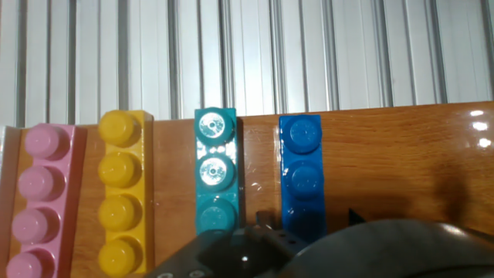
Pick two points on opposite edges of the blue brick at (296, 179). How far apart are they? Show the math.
Actual size ~ 3.1 cm
Edges: (281, 180), (323, 178)
Apparent size = sqrt((323 - 281)**2 + (180 - 178)**2) = 42 px
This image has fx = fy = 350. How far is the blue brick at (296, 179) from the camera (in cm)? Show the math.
Depth = focal length * actual size / apparent size = 350 * 3.1 / 42 = 25.8 cm
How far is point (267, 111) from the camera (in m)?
0.30
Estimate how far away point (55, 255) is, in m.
0.27
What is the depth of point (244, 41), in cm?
30.6
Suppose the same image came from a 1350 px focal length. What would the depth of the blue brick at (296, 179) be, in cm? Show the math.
Depth = focal length * actual size / apparent size = 1350 * 3.1 / 42 = 99.6 cm
